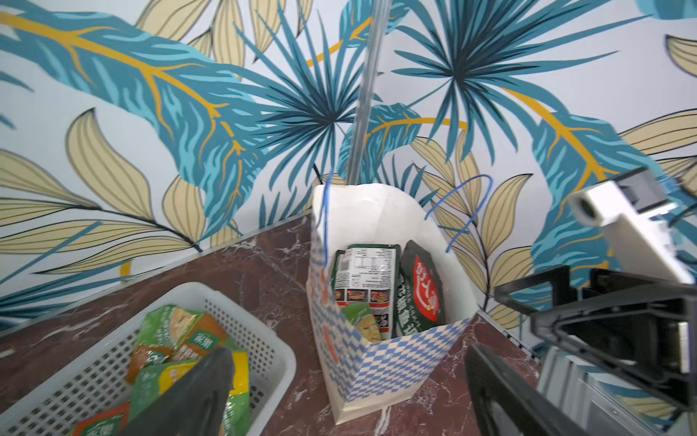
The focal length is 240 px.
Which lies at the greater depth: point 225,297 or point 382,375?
Point 225,297.
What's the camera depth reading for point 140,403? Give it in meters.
0.345 meters.
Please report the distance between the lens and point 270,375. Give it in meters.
0.419 meters.
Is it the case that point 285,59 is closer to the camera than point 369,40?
Yes.
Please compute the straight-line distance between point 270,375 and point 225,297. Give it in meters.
0.149 meters.
